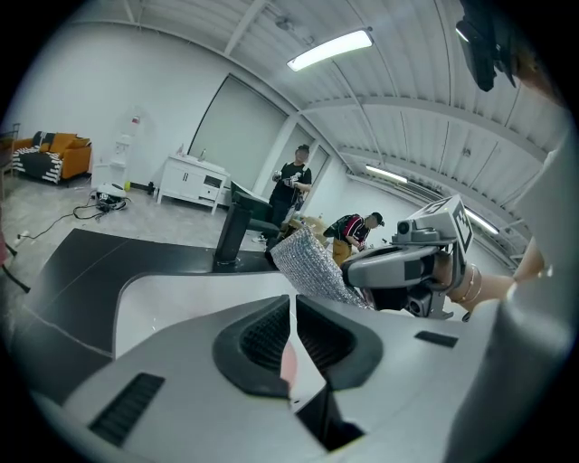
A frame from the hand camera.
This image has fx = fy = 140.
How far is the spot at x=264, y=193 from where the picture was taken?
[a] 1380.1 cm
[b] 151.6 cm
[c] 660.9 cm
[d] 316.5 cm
[d] 316.5 cm
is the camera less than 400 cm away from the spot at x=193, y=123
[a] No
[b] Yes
[b] Yes
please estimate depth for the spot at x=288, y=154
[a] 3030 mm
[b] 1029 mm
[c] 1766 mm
[a] 3030 mm
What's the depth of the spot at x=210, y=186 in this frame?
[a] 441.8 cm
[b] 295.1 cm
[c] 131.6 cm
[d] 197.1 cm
[d] 197.1 cm
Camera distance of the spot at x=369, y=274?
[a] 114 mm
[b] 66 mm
[a] 114 mm
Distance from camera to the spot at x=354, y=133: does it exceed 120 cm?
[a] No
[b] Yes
[b] Yes
